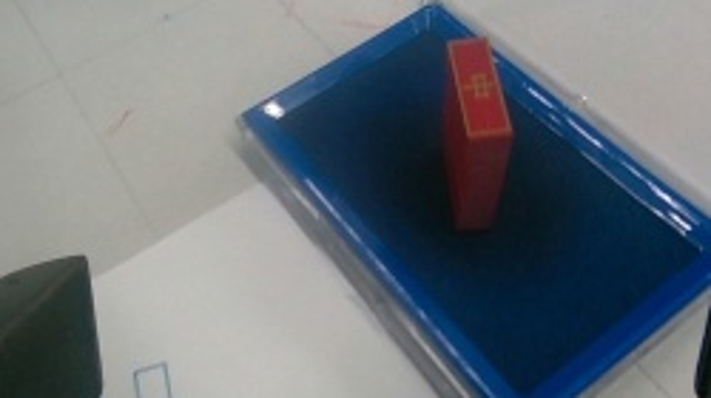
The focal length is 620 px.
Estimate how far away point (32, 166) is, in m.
0.23
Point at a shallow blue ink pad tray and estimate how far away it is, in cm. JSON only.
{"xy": [365, 254], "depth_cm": 17.7}
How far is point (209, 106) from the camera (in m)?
0.23
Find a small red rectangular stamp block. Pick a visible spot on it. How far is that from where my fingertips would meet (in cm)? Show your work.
Where the fingertips would meet: at (389, 277), depth ≈ 11.2 cm
Small red rectangular stamp block: at (479, 135), depth ≈ 14.2 cm
Forward = object depth - fingertip depth = 14.2 - 11.2 = 3.0 cm
Right of the fingertips ≈ 2.3 cm
Down from the fingertips ≈ -3.1 cm
Straight-line distance = √(forward² + right² + down²) = √(3.0² + 2.3² + (-3.1)²) = 4.9 cm
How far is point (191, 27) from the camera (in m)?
0.25
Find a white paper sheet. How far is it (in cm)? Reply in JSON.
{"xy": [263, 370], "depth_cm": 17.8}
